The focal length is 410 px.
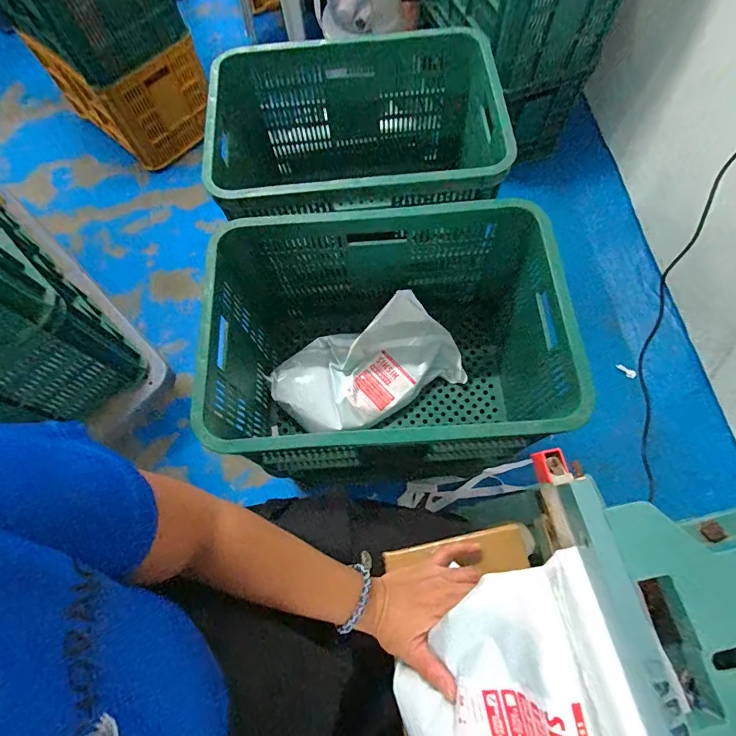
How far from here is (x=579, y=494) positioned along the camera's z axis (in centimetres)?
35.3

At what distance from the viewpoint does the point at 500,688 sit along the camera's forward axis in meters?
0.32

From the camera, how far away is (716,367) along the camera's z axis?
1.00m

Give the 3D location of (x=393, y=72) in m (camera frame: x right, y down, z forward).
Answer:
(0.053, -0.617, 0.863)

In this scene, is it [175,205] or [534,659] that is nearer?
[534,659]

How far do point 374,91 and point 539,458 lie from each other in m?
0.86

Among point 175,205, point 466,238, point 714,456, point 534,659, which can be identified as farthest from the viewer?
point 175,205

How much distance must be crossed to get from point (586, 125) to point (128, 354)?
4.656ft

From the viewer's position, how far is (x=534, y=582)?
298 mm

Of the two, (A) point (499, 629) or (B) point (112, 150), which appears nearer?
(A) point (499, 629)

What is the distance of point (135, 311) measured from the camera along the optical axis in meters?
1.20

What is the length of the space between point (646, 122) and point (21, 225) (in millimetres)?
1760

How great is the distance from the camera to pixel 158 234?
133.8 centimetres

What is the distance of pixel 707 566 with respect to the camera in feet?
1.00

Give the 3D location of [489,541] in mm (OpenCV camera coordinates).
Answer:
(135, 193, 462)

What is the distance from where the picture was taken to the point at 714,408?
1014 millimetres

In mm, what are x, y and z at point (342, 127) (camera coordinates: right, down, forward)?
(-59, -556, 957)

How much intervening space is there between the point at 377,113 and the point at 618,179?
77.7 centimetres

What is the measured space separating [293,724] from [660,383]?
116.1 cm

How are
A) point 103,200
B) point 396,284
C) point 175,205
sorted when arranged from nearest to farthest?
point 396,284 < point 175,205 < point 103,200

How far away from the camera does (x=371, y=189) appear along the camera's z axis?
66.5 cm

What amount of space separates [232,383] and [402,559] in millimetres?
364
